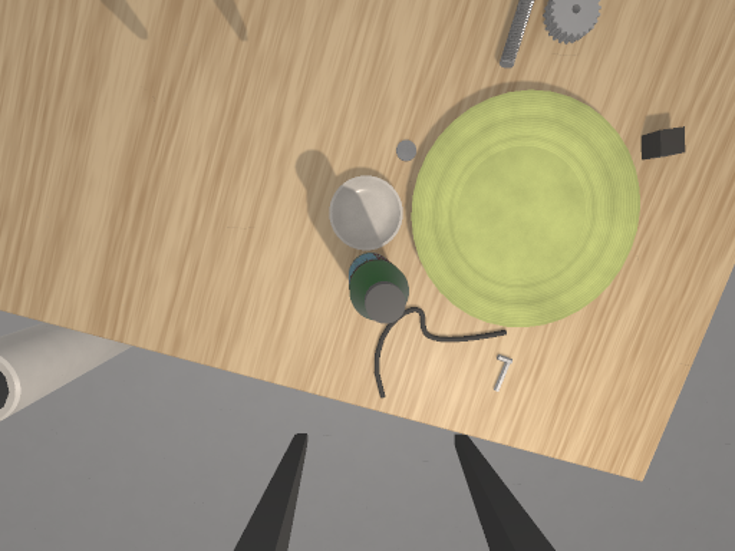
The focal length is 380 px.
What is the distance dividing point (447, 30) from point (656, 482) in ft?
5.44

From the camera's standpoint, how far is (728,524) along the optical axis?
1379 mm

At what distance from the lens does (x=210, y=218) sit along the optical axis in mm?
424

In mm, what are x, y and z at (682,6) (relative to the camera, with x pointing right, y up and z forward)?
(353, 302, 423)

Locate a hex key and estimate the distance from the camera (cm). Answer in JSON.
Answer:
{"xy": [503, 372], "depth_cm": 46.3}

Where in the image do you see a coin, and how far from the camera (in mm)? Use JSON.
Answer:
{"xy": [406, 149], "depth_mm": 425}

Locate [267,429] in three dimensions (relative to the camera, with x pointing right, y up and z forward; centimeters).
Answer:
(-32.5, -50.3, 123.0)

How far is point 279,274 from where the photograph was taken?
0.44 metres

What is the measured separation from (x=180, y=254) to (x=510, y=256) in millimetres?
382

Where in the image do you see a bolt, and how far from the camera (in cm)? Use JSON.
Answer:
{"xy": [516, 33], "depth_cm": 39.8}

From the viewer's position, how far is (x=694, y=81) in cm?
43.5

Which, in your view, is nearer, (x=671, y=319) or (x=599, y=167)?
(x=599, y=167)

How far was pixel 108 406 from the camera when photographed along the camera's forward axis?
1.19 meters

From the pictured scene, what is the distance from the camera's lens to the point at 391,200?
0.42m

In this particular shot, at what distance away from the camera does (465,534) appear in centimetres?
132.3

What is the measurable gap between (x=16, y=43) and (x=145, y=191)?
0.625 ft

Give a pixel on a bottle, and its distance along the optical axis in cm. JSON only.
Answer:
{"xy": [382, 293], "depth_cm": 27.7}

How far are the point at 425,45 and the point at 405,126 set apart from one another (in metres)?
0.09

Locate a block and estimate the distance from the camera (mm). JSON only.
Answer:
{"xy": [662, 142], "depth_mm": 414}

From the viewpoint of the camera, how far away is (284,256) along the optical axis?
435 millimetres

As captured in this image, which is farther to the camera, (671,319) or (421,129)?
(671,319)

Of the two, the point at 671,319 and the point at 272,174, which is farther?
the point at 671,319

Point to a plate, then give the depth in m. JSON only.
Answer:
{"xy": [526, 208], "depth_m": 0.439}
